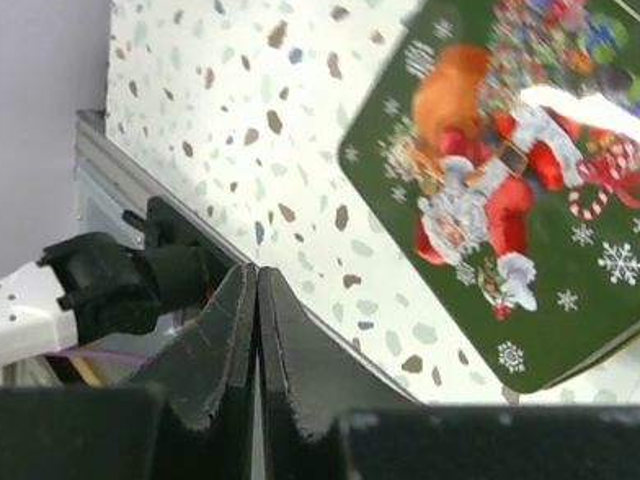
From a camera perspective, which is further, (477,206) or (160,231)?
(160,231)

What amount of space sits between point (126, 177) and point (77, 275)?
0.222m

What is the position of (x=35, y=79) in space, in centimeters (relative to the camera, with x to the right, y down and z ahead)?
(-32.8, -18.5, 70.4)

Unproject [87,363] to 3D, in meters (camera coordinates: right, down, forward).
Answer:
(-0.323, 0.171, 0.876)

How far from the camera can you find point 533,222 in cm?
29.0

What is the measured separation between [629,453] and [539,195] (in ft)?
0.867

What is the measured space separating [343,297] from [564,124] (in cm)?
25.4

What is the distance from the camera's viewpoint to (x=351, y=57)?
43.4cm

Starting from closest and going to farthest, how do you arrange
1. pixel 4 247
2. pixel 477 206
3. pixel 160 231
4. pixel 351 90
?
pixel 477 206 < pixel 351 90 < pixel 160 231 < pixel 4 247

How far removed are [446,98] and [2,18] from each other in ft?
1.800

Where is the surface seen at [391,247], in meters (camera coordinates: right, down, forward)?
(0.048, 0.004, 0.445)

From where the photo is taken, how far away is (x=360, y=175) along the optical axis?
36.6cm

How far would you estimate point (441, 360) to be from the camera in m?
0.434

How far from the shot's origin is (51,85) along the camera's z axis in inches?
28.44

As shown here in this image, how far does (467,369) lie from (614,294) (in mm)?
163

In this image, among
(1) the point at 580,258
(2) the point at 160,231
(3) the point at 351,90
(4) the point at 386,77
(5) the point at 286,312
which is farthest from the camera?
(2) the point at 160,231

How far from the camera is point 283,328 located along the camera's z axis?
0.102m

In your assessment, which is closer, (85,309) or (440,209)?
(440,209)

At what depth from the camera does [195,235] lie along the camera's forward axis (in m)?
0.610

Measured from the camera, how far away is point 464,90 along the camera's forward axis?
30.0cm

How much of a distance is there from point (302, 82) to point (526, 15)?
0.228m

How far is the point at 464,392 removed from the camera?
425 millimetres

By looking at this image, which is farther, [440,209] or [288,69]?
[288,69]
